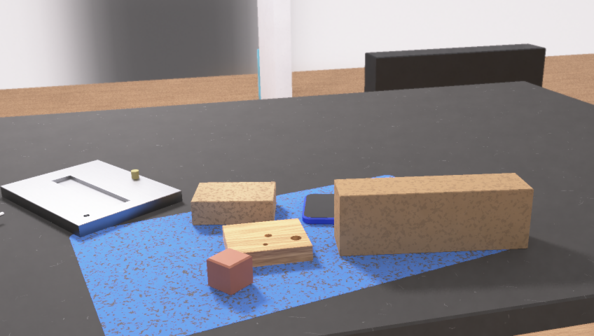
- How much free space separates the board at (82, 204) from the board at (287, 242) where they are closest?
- 12.2 cm
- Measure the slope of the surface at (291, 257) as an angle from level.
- 90°
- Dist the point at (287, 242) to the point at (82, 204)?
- 26.7 cm
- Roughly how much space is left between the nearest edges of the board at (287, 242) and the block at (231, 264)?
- 1.1 cm
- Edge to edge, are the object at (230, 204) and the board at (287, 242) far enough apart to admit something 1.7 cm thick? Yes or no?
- yes
